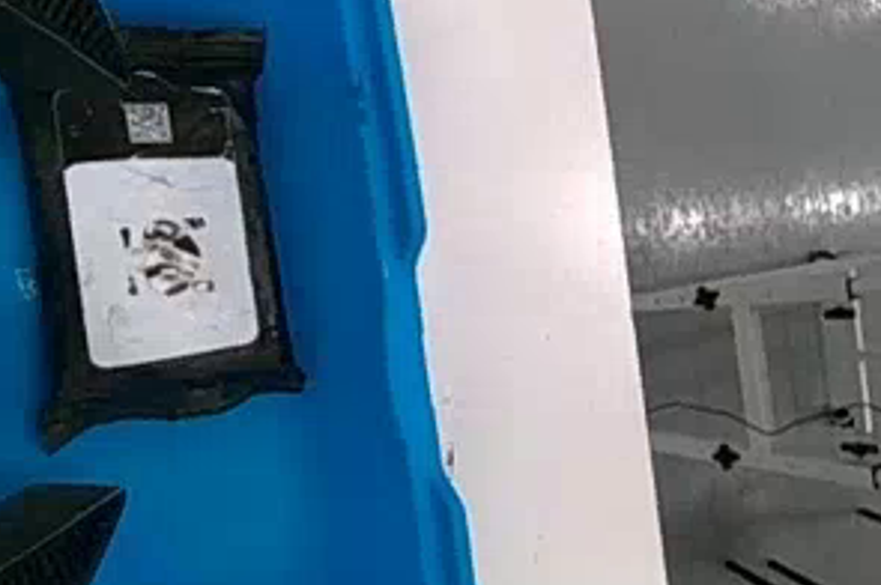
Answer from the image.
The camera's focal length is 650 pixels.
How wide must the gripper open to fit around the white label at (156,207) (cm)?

6.1 cm

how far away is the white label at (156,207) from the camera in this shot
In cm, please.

24.1 cm

